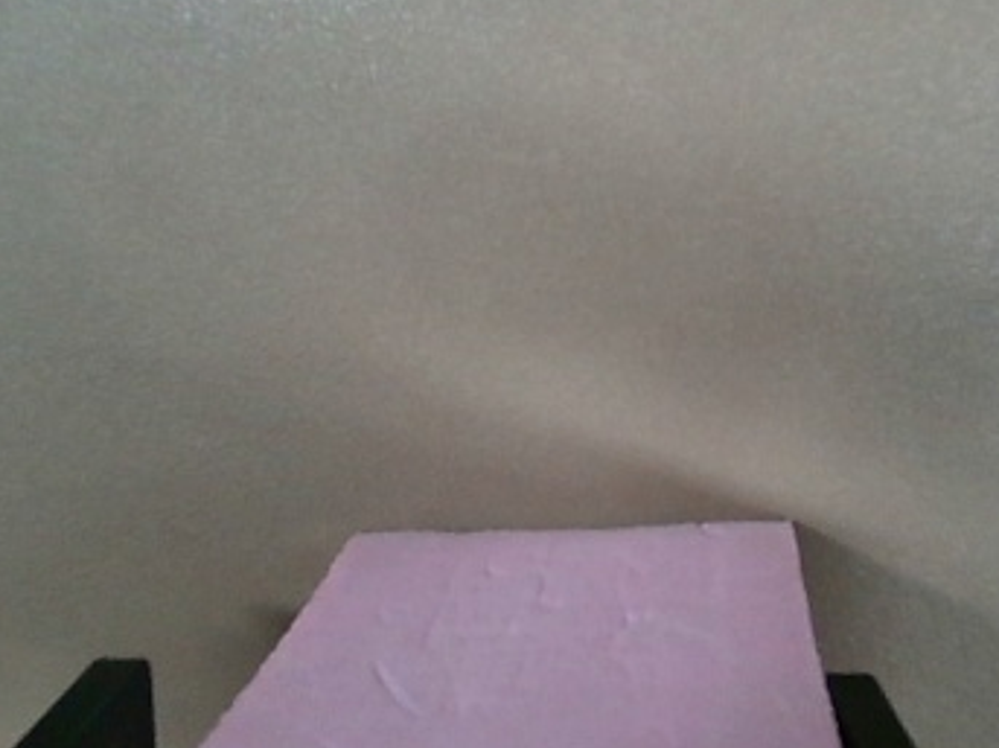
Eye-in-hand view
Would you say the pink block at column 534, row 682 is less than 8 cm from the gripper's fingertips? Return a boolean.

True

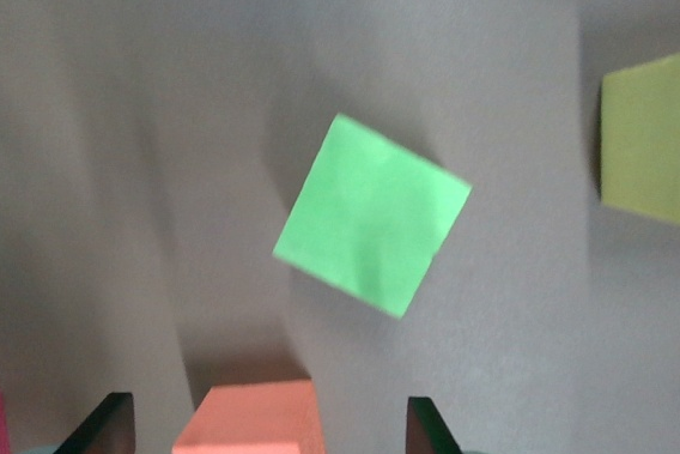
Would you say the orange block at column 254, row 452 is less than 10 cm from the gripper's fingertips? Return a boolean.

True

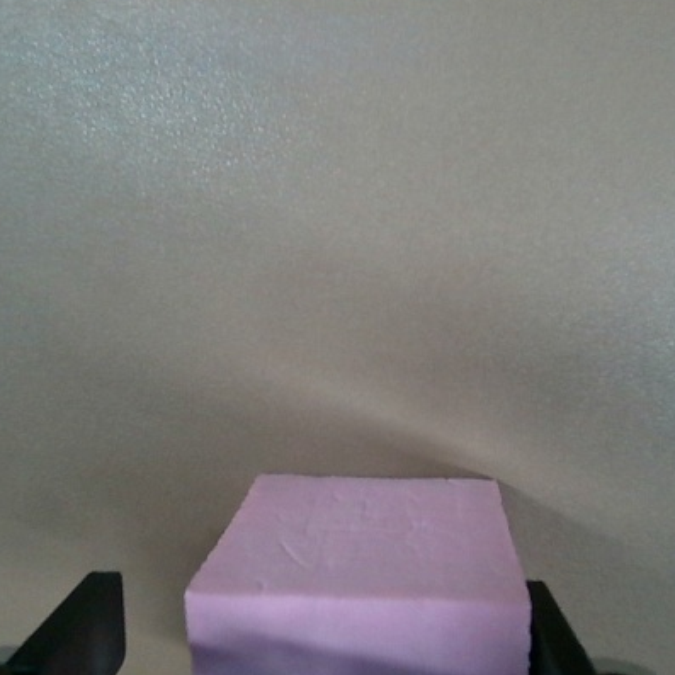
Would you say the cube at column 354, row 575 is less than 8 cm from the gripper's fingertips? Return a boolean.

True

